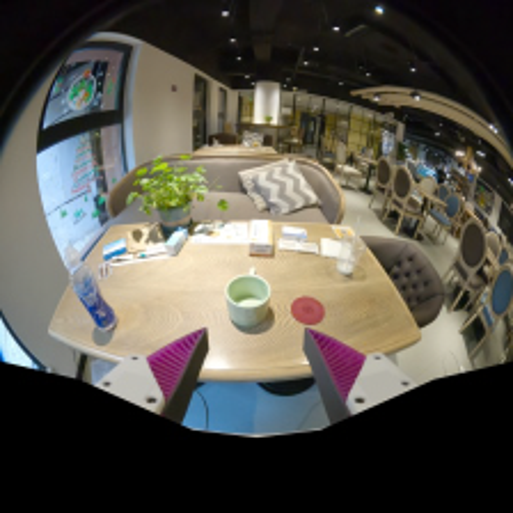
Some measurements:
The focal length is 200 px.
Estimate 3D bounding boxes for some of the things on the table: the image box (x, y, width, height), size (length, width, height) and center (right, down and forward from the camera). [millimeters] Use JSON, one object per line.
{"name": "light green mug", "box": [224, 268, 46, 59], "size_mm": [107, 102, 80], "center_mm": [-19, 105, 461]}

